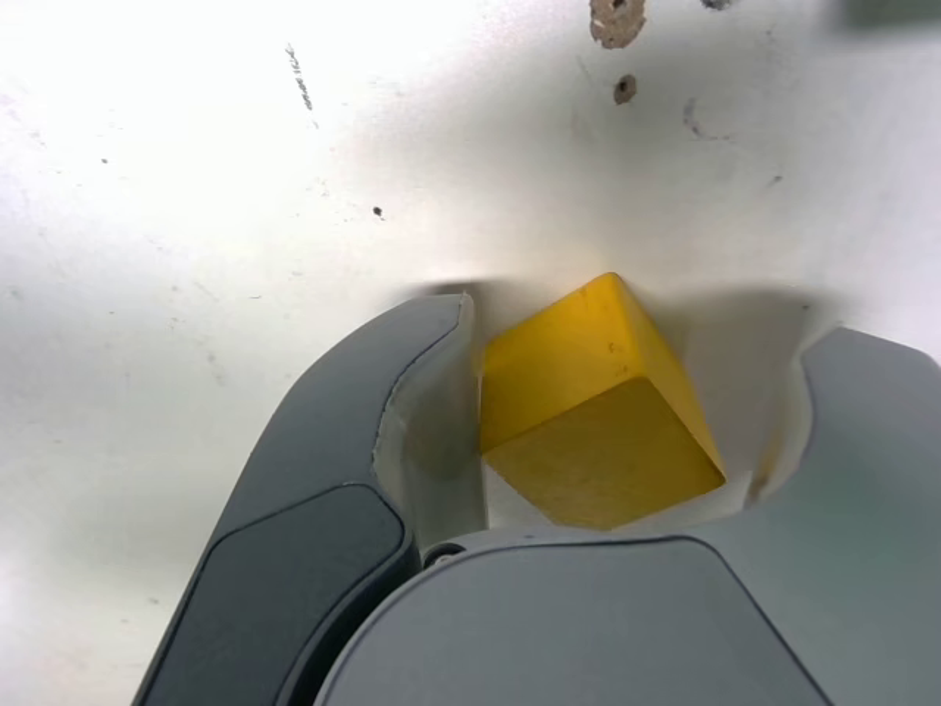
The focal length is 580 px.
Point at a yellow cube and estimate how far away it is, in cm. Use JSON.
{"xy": [593, 425], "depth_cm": 11.7}
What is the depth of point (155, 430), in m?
0.184
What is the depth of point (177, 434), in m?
0.185
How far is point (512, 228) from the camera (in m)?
0.135
